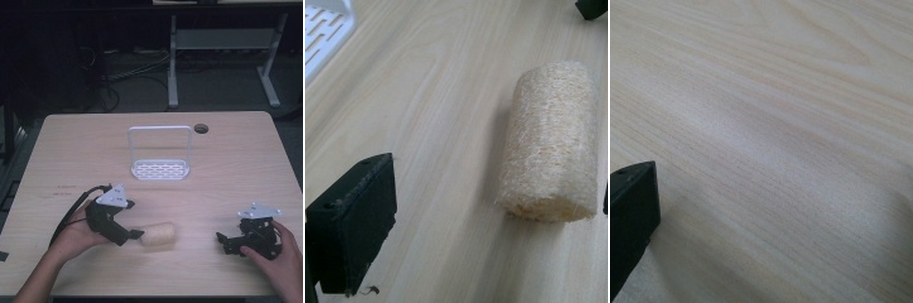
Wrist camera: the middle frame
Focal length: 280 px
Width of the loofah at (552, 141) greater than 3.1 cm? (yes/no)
yes
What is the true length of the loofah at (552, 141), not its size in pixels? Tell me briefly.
Probably 8.3 cm.
